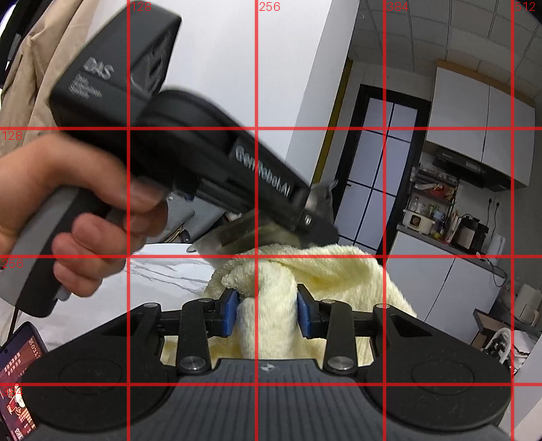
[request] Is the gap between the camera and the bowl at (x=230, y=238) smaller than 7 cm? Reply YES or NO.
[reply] NO
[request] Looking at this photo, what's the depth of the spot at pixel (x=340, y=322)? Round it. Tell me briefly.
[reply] Looks like 8 cm.
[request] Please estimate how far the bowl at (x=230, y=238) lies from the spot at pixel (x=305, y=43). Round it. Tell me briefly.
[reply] Approximately 78 cm.
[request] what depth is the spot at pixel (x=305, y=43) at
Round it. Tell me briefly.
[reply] Somewhere near 64 cm.
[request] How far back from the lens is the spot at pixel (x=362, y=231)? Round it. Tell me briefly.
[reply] Roughly 228 cm from the viewpoint.
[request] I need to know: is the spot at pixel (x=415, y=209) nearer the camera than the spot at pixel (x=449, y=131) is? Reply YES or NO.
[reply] NO
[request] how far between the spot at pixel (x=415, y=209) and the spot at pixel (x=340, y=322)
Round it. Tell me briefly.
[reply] Roughly 214 cm.
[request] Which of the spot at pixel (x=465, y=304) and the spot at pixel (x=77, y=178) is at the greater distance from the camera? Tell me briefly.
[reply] Looks like the spot at pixel (x=465, y=304).
